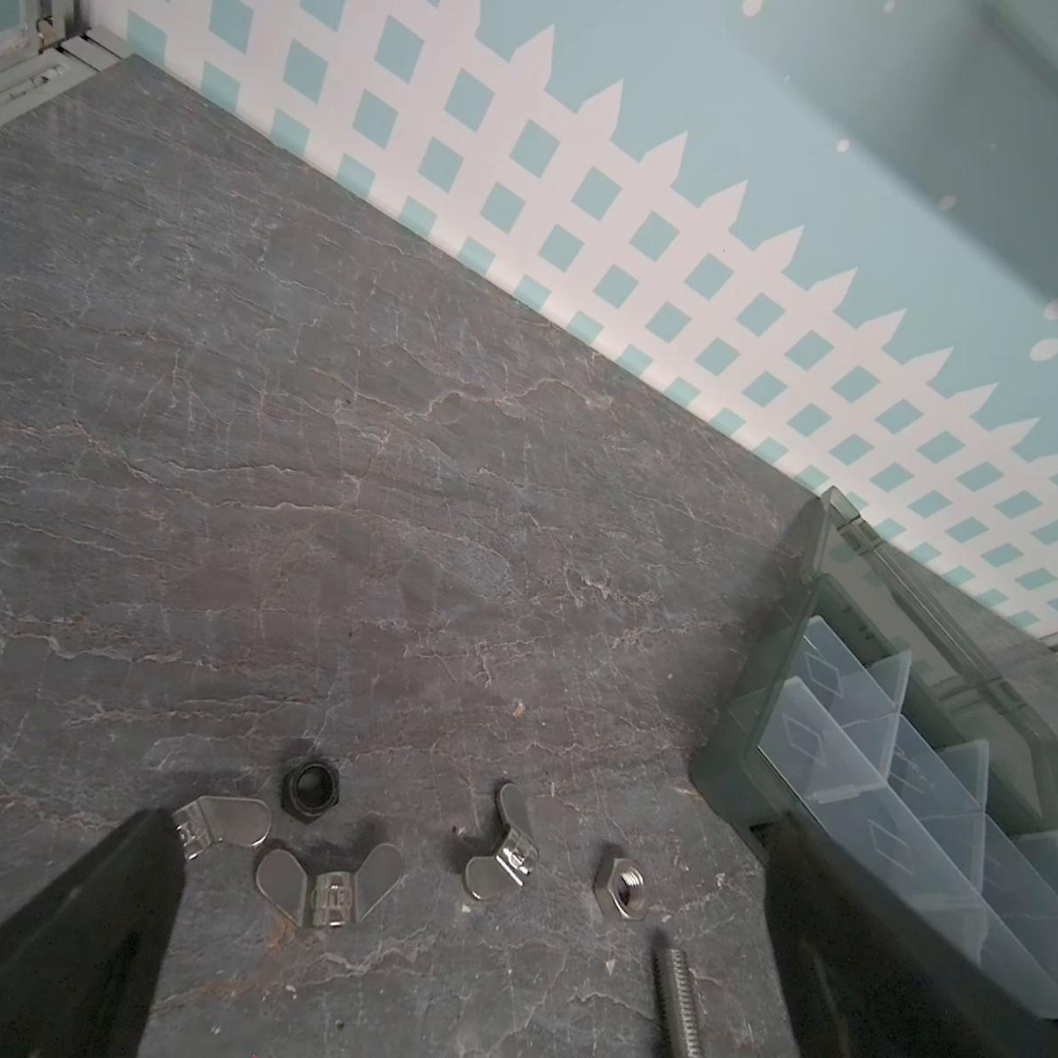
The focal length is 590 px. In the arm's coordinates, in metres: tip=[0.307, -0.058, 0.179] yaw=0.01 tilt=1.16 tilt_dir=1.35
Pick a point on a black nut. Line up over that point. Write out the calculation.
Black nut: at (309, 787)
Going straight down, the gripper lands at: (240, 925)
Error right in the picture ~ 0.017 m
Error up in the picture ~ 0.045 m
Picture right, in the arm's axes = (cos(yaw), sin(yaw)) = (cos(0.01), sin(0.01)) = (1.000, 0.010)
Picture up, in the arm's axes = (-sin(yaw), cos(yaw)) = (-0.010, 1.000)
Move = error right * picture right + error up * picture up = 0.017 * (1.000, 0.010) + 0.045 * (-0.010, 1.000) = (0.017, 0.045) m
Target = tip + move = (0.307, -0.058) + (0.017, 0.045) = (0.324, -0.013) m
Length of the move = sqrt(0.017**2 + 0.045**2) = 0.048 m
Lined up before the move (within 0.02 m)? 0.048 >= 0.02, so no
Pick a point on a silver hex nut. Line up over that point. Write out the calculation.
Silver hex nut: at (622, 882)
Going straight down, the gripper lands at: (240, 925)
Error right in the picture ~ 0.173 m
Error up in the picture ~ 0.019 m
Picture right, in the arm's axes = (cos(yaw), sin(yaw)) = (cos(0.01), sin(0.01)) = (1.000, 0.010)
Picture up, in the arm's axes = (-sin(yaw), cos(yaw)) = (-0.010, 1.000)
Move = error right * picture right + error up * picture up = 0.173 * (1.000, 0.010) + 0.019 * (-0.010, 1.000) = (0.173, 0.021) m
Target = tip + move = (0.307, -0.058) + (0.173, 0.021) = (0.480, -0.037) m
Length of the move = sqrt(0.173**2 + 0.021**2) = 0.174 m
Lined up before the move (within 0.02 m)? 0.174 >= 0.02, so no
